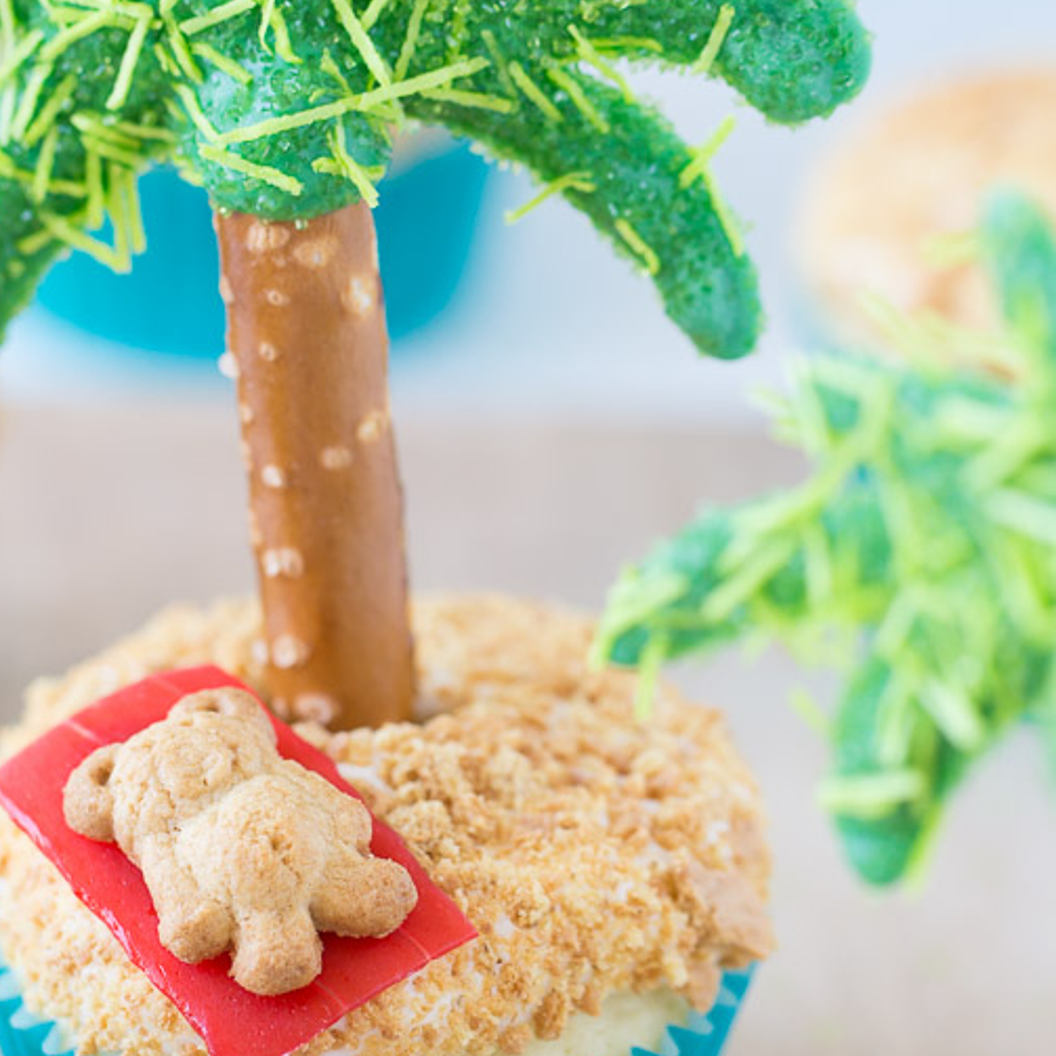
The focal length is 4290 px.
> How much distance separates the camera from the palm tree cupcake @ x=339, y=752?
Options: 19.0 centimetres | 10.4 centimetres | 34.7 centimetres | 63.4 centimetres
34.7 centimetres
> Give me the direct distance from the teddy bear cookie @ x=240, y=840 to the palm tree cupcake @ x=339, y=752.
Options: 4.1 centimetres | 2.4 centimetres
2.4 centimetres
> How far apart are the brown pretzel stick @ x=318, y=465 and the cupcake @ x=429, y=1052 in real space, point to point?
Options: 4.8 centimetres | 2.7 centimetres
4.8 centimetres
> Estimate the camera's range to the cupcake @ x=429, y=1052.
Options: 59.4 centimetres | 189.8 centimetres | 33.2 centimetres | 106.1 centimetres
33.2 centimetres
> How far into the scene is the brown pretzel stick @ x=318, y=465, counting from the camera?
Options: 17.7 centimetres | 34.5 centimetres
34.5 centimetres
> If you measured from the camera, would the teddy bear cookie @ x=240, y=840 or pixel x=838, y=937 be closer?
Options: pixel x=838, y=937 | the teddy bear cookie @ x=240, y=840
the teddy bear cookie @ x=240, y=840
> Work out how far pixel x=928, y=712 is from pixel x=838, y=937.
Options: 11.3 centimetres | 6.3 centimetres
11.3 centimetres
